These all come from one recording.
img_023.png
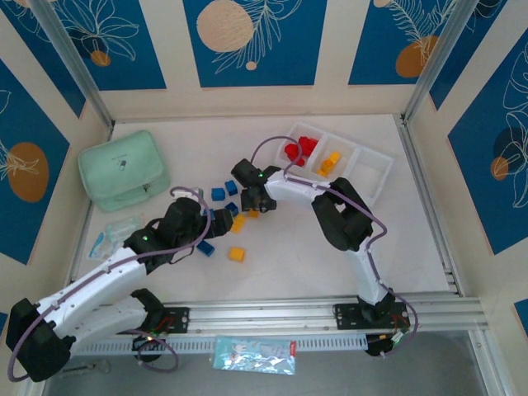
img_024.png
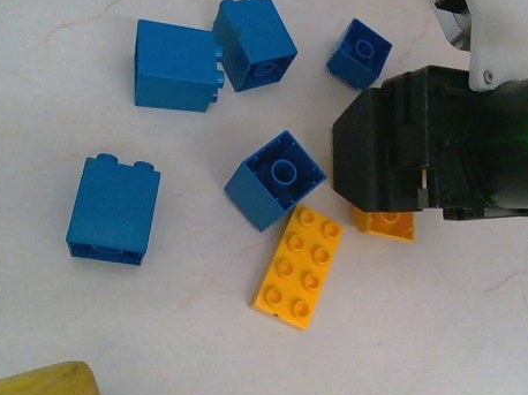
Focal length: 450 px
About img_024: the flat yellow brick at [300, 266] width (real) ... 3 cm
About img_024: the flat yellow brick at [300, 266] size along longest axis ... 6 cm
